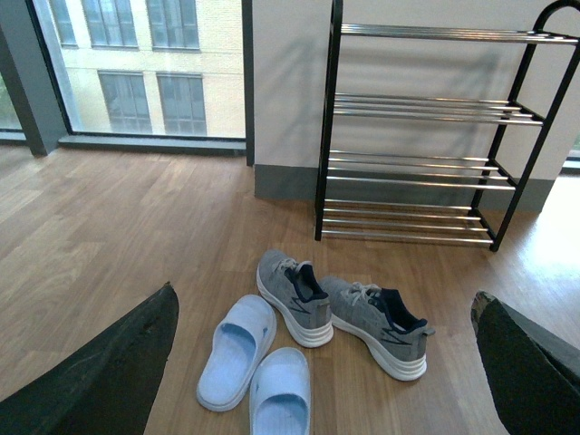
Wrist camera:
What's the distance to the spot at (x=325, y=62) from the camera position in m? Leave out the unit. 0.971
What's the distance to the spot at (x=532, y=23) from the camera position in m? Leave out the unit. 0.832
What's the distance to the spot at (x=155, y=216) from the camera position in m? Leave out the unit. 1.115
